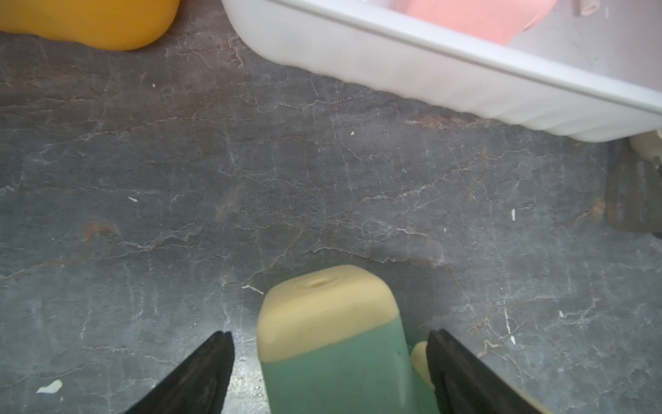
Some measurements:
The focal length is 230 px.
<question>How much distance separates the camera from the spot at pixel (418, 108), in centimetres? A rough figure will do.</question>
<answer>The depth is 18 cm.</answer>
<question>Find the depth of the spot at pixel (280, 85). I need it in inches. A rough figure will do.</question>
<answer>Roughly 7 in.</answer>
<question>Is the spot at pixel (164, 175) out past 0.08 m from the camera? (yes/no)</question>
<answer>Yes</answer>
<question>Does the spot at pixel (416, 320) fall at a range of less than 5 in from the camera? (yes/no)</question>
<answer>No</answer>
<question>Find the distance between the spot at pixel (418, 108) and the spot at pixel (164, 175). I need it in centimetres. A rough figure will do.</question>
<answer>Around 19 cm, point to point.</answer>
